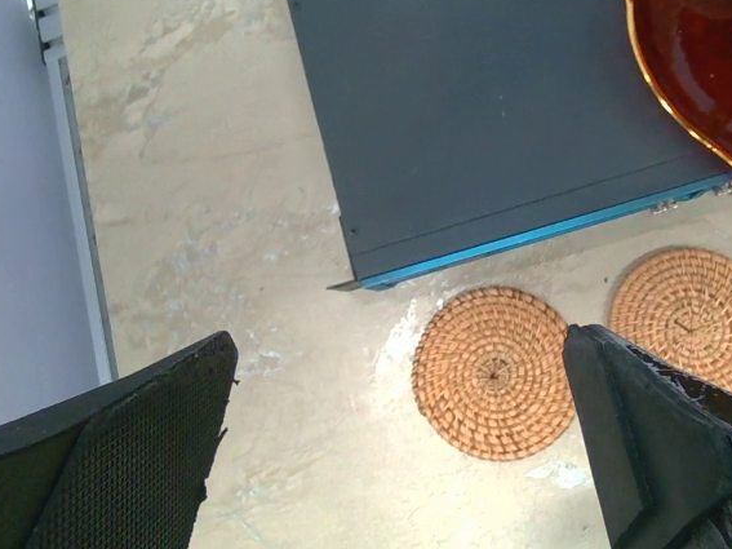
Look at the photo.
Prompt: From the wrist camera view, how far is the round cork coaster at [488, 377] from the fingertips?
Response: 8.4 in.

